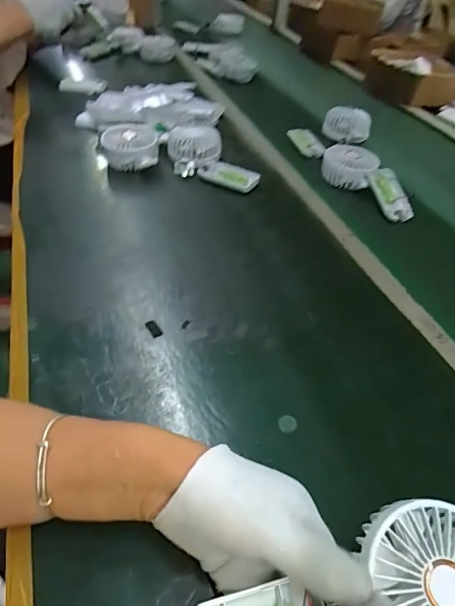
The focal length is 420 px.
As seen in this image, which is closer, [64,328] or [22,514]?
[22,514]

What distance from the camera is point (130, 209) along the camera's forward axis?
0.600 m

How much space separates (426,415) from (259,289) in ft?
0.700

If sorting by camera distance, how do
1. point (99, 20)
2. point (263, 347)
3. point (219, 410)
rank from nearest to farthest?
point (219, 410), point (263, 347), point (99, 20)

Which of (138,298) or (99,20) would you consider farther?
(99,20)

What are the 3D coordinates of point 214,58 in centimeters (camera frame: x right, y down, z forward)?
(-3.3, -62.5, 106.6)

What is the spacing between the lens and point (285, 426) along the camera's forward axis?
365 millimetres

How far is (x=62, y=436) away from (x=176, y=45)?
1149 millimetres

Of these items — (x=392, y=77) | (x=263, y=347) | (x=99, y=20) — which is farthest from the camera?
(x=392, y=77)

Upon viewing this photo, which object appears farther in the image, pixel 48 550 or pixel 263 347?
pixel 263 347

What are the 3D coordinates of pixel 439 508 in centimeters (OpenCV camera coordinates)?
(13.0, 12.7, 25.7)

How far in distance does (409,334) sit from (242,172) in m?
0.368

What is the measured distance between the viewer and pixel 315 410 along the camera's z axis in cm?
37.5

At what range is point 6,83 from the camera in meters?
0.876

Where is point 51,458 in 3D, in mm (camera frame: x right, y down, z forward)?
(-116, 103, 275)

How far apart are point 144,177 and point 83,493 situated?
1.657 feet

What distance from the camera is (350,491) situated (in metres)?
0.325

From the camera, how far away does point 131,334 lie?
1.411 feet

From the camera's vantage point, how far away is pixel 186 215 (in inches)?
23.41

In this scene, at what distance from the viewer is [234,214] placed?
593 mm

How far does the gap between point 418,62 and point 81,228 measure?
984 mm

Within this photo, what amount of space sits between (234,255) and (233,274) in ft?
0.107

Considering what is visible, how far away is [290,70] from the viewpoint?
42.96 inches
